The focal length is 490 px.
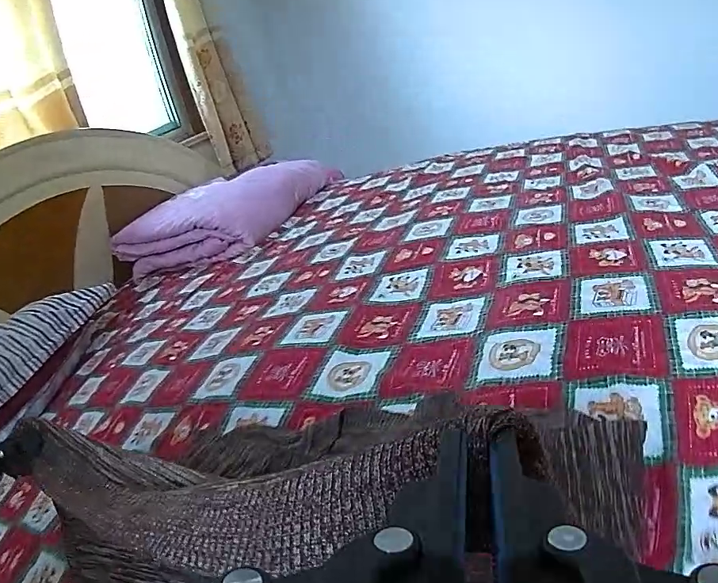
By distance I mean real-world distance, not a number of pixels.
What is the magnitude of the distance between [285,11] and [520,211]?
180.3 centimetres

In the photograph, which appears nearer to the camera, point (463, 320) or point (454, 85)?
point (463, 320)

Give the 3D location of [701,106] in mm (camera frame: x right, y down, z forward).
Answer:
(1404, -832, 1588)

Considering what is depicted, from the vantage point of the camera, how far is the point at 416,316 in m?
0.619

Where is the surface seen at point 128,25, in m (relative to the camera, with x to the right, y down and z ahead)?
(-0.997, -1.058, 1.611)

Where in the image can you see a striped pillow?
[6,341]

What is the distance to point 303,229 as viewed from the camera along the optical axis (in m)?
1.191

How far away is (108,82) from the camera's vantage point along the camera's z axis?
5.047 feet

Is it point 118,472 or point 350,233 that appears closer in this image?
point 118,472

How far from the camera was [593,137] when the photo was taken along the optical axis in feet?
3.658

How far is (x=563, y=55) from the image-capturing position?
1.729m

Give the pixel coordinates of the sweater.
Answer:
(276, 501)

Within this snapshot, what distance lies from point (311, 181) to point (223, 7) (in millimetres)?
1064

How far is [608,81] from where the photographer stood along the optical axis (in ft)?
5.603

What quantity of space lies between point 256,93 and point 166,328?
1.636m

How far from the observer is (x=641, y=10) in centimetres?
151.6

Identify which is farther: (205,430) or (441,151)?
(441,151)

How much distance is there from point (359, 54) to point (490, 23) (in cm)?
59.1

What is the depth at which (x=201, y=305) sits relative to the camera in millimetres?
953
